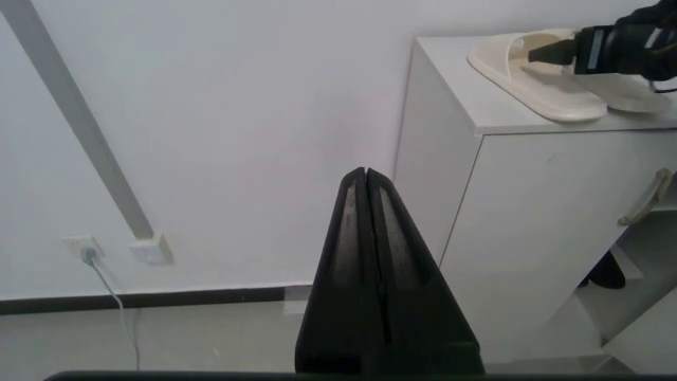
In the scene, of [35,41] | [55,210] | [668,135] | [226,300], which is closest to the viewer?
[668,135]

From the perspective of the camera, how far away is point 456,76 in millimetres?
360

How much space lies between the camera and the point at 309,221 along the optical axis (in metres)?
0.687

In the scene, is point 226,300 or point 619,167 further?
point 226,300

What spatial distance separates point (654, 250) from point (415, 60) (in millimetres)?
521

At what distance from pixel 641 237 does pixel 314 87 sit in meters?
0.619

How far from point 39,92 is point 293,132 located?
0.357 metres

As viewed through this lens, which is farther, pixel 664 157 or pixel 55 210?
pixel 55 210

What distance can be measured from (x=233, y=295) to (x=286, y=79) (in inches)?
21.65

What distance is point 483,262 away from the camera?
1.372 ft

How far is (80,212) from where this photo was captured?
24.63 inches

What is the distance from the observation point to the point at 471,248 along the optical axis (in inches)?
15.46

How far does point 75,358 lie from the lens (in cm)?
75.8

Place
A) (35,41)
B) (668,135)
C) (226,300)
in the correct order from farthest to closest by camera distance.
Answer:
(226,300)
(35,41)
(668,135)

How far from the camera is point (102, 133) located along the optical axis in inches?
20.75

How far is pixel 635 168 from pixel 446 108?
19.4 cm

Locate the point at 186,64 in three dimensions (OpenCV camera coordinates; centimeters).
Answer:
(-20.4, -18.2, 47.0)

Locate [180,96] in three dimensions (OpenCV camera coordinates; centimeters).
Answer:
(-22.5, -14.5, 49.8)

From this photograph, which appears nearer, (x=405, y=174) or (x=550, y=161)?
(x=550, y=161)

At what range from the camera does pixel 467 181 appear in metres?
0.323

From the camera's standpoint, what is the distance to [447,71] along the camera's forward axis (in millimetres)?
370

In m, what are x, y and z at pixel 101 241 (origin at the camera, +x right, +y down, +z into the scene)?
(-0.466, 0.090, 0.681)

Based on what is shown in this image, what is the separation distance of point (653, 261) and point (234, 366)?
2.714 feet
